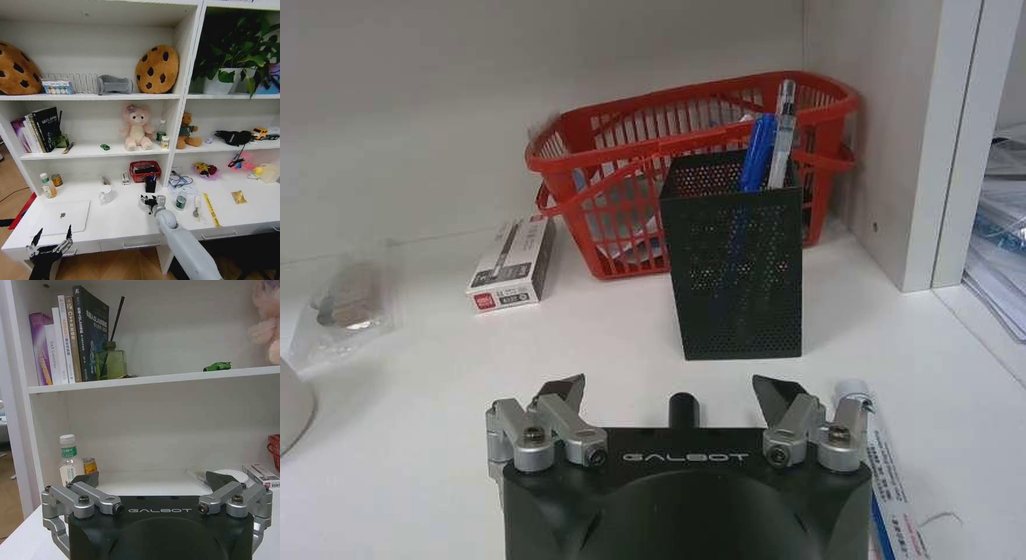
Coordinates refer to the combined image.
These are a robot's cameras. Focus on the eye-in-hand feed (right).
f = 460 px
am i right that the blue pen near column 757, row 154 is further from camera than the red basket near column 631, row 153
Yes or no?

no

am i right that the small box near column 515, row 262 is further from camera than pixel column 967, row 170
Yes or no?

yes

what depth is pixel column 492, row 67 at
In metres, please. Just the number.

0.451

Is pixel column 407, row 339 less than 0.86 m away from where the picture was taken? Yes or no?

yes

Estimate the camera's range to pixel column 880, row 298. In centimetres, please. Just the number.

30.9

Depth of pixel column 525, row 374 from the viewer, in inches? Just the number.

12.1

